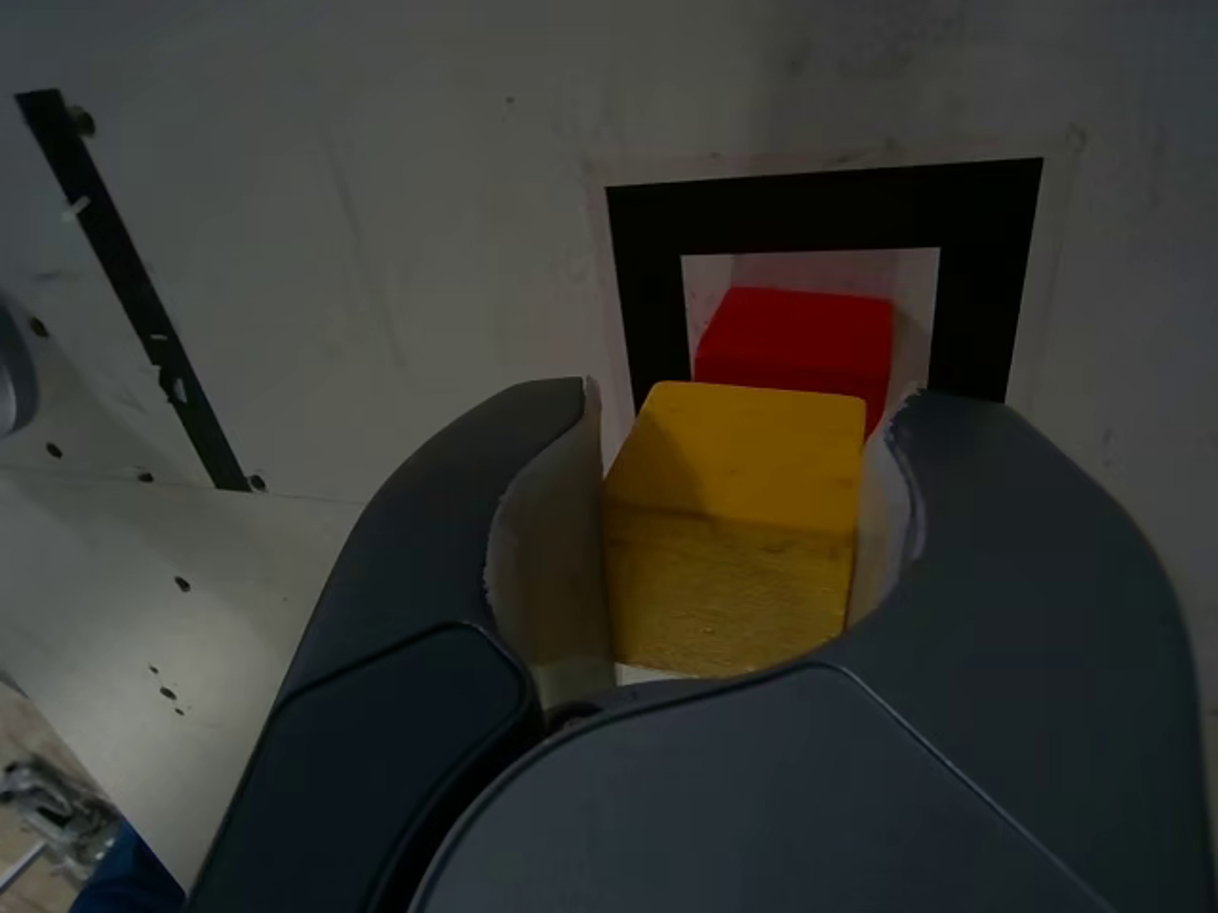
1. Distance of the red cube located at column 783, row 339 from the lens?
around 16.3 cm
